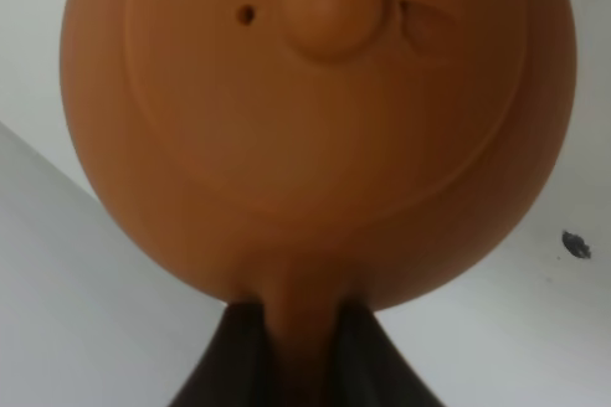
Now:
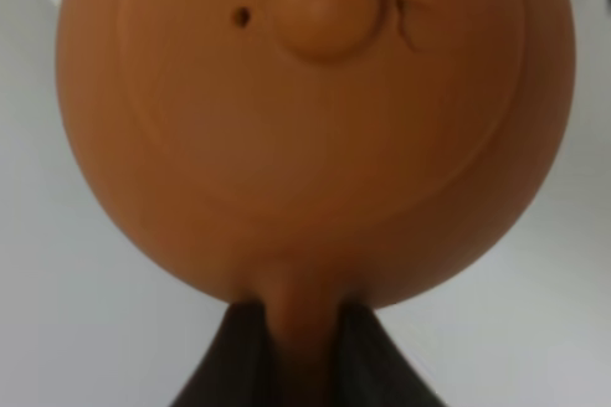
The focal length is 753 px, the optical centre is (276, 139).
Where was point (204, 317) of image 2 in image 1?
[92, 364]
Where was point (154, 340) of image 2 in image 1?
[34, 399]
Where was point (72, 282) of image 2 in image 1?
out of view
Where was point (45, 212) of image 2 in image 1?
out of view
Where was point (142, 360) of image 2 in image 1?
out of view
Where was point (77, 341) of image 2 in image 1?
out of view
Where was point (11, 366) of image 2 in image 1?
out of view
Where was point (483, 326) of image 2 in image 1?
hidden
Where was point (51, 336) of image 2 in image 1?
out of view
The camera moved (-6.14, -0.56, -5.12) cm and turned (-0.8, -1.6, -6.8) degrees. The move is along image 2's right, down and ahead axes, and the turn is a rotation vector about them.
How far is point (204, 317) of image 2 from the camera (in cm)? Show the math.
Same point in image 1: (92, 364)
Lens distortion: small
Without the rotation = (92, 364) rotated by (0.8, 1.6, 6.8) degrees = (90, 329)
Disparity in x = 90 - 204 = -114 px
Pixels from centre = 90 - 276 = -186 px
Depth = (focal length · move right - pixels from centre · move ahead) / disparity = (753 · (-6.14) - (-186) · (-5.12)) / (-114) = (-4623.42 - 952.32) / (-114) = -5575.74 / (-114) = 48.9 cm
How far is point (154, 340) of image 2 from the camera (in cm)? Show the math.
Same point in image 1: (34, 399)
Lens distortion: small
Without the rotation = (34, 399) rotated by (0.8, 1.6, 6.8) degrees = (30, 356)
Disparity in x = 30 - 154 = -124 px
Pixels from centre = 30 - 276 = -246 px
Depth = (focal length · move right - pixels from centre · move ahead) / disparity = (753 · (-6.14) - (-246) · (-5.12)) / (-124) = (-4623.42 - 1259.52) / (-124) = -5882.94 / (-124) = 47.4 cm
